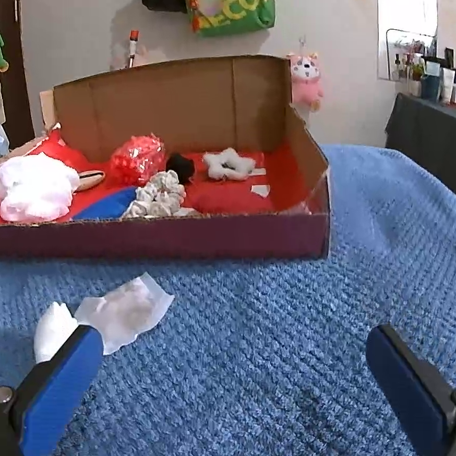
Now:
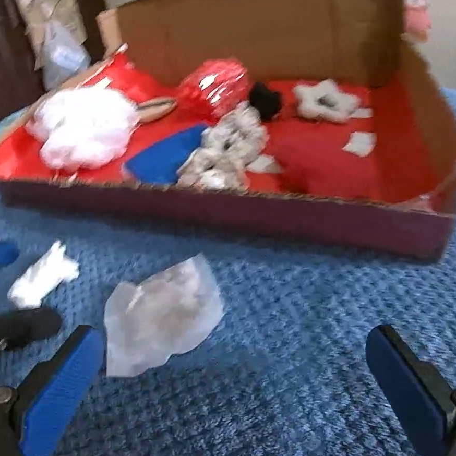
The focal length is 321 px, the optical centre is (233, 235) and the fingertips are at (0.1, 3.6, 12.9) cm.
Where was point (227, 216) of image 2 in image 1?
[165, 241]
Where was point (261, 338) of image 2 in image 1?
[202, 318]
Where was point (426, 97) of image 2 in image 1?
[304, 146]
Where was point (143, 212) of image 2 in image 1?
[94, 251]
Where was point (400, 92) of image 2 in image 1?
[287, 150]
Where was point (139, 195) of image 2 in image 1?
[96, 230]
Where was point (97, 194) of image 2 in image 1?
[59, 233]
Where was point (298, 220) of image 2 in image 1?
[216, 242]
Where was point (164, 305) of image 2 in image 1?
[125, 306]
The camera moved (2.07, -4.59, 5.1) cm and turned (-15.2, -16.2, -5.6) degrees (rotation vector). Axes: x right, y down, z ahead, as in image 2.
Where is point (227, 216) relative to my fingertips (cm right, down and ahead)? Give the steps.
Match in image 1: (165, 241)
Lens distortion: small
Without the rotation = (165, 241) rotated by (15.2, 16.2, 5.6) degrees = (260, 152)
Shift in y = 152 - 216 = -64 px
Pixels from centre = 152 - 235 = -83 px
Depth = (focal length * move down - pixels from centre * move ahead) / shift = (321 * (-4.59) - (-83) * 5.1) / (-64) = (-1473.39 - (-423.3)) / (-64) = -1050.09 / (-64) = 16.4 cm
Right of the camera = (x - centre x) * depth / focal length = (227 - 233) * 16.4 / 321 = -0.3 cm
Down from the camera = (y - centre y) * depth / focal length = (216 - 235) * 16.4 / 321 = -1.0 cm
Offset = (right, down, depth) - fingertips = (-0.3, -1.0, 16.4) - (0.1, 3.6, 12.9) = (-0.4, -4.6, 3.5) cm
If I closed now, would that point be between the fingertips? no
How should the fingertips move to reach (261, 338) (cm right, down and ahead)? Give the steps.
Match in image 1: (202, 318)
Lens distortion: small
Without the rotation = (202, 318) rotated by (15.2, 16.2, 5.6) degrees = (290, 232)
Shift in y = 232 - 338 = -106 px
Pixels from centre = 232 - 235 = -3 px
Depth = (focal length * move down - pixels from centre * move ahead) / shift = (321 * (-4.59) - (-3) * 5.1) / (-106) = (-1473.39 - (-15.3)) / (-106) = -1458.09 / (-106) = 13.8 cm
Right of the camera ≈ 1.2 cm
Down from the camera ≈ 4.6 cm
Offset = (right, down, depth) - fingertips = (1.2, 4.6, 13.8) - (0.1, 3.6, 12.9) = (1.1, 1.0, 0.9) cm
If I closed now, would that point be between the fingertips? maybe
